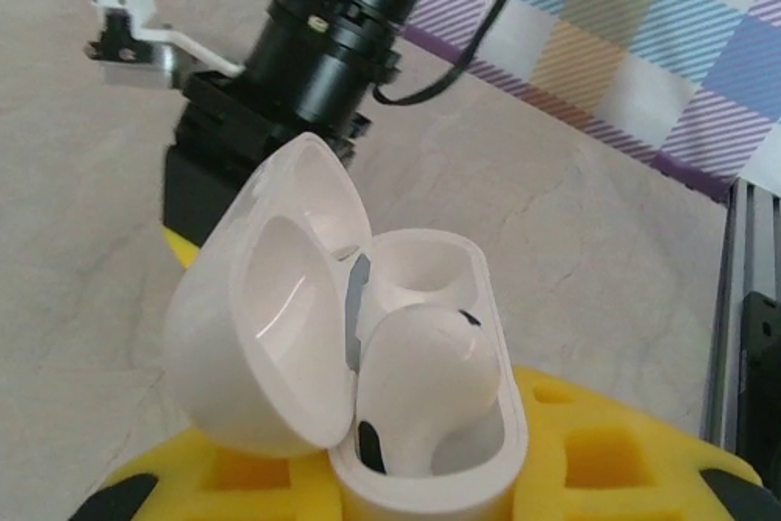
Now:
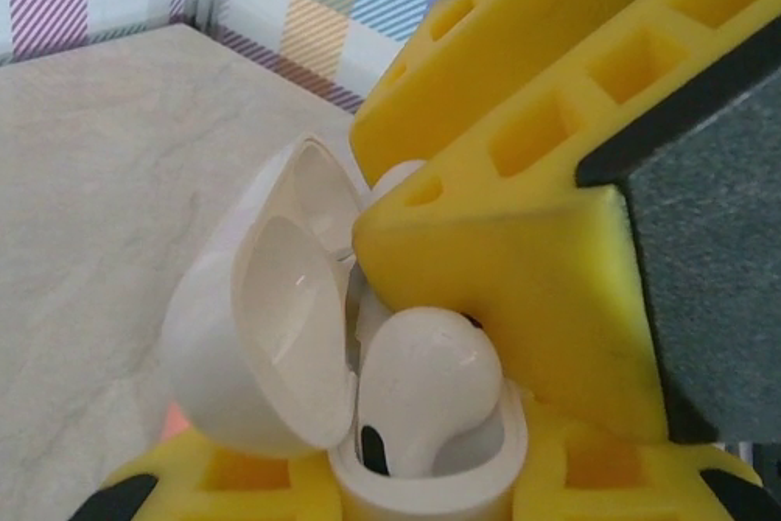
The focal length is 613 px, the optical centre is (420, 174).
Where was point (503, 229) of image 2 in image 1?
out of view
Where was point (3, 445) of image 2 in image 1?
[63, 258]
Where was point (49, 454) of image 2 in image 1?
[101, 268]
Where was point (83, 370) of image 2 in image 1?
[127, 209]
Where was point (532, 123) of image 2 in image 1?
out of view
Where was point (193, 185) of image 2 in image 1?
hidden
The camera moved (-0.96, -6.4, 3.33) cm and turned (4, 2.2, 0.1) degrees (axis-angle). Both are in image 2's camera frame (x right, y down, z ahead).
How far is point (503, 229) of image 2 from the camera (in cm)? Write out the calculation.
Match in image 1: out of view, so can't triangulate
Depth by eye ≈ 5.7 cm
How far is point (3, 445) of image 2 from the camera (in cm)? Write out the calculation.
Match in image 1: (63, 258)
Lens distortion: small
Without the rotation = (63, 258) rotated by (-4, -2.2, -0.1) degrees = (26, 305)
Disparity in y = 305 − 445 = -140 px
Pixels from centre = 305 − 174 = 131 px
Depth = (focal length × move down − pixels from centre × move ahead) ÷ disparity = (613 × (-6.4) − 131 × 3.33) ÷ (-140) = (-3923.2 − 436.23) ÷ (-140) = -4359.43 ÷ (-140) = 31.1 cm
